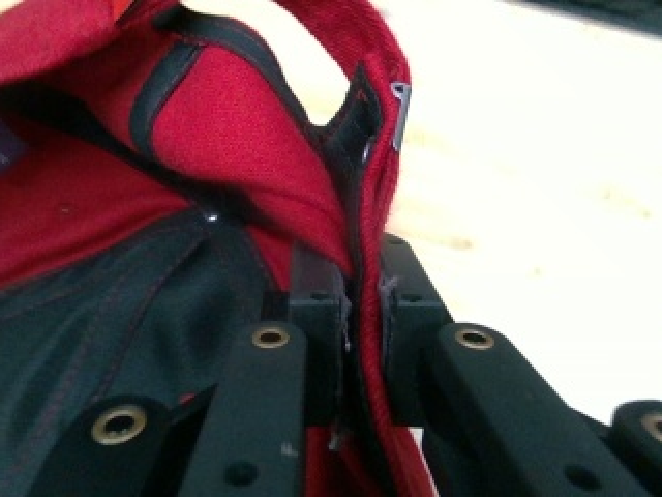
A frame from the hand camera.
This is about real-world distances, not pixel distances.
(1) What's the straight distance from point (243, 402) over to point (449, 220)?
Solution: 0.179 metres
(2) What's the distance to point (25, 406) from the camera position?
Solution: 0.158 metres
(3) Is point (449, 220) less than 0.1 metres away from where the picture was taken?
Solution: no
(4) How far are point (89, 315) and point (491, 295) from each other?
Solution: 0.169 metres
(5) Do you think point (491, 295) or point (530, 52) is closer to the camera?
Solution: point (491, 295)
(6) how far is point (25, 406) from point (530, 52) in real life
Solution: 0.347 metres
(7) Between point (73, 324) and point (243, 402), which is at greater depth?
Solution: point (73, 324)
